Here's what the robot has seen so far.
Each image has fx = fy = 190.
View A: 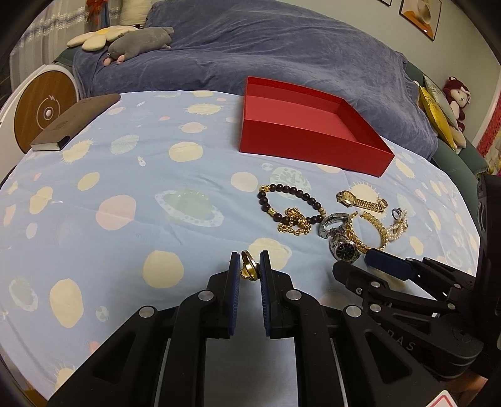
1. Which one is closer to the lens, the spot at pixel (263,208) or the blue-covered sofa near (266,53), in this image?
The nearer one is the spot at pixel (263,208).
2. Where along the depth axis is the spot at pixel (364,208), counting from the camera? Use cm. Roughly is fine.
22 cm or so.
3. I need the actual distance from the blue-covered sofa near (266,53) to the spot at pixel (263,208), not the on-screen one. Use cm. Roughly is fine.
It comes to 111 cm.
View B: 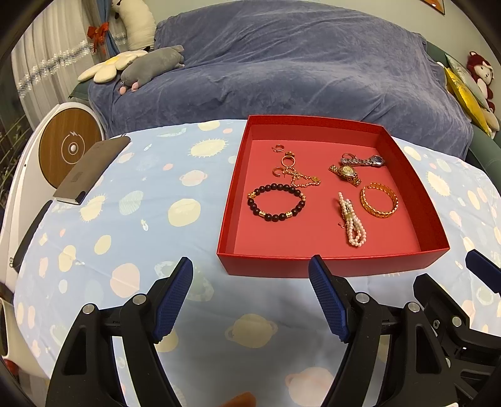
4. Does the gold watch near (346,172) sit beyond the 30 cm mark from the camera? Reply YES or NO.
NO
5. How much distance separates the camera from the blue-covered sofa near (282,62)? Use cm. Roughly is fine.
74 cm from the camera.
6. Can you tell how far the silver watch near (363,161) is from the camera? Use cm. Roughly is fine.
It's about 27 cm away.
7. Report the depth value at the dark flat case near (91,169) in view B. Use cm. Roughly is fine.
It's 31 cm away.
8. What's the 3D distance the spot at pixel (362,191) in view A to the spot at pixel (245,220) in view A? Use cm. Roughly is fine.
It's about 18 cm.
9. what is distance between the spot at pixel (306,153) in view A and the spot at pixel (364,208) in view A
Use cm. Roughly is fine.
Close to 11 cm.
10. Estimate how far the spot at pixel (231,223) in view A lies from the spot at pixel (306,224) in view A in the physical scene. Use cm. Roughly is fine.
That's roughly 7 cm.
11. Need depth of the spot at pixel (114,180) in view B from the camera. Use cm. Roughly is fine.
30 cm, roughly.
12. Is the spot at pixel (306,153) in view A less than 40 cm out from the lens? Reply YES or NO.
YES
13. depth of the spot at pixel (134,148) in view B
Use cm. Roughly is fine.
The depth is 36 cm.
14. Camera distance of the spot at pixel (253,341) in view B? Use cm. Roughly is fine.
Estimated at 14 cm.
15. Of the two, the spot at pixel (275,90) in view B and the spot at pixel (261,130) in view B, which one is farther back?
My answer is the spot at pixel (275,90) in view B.
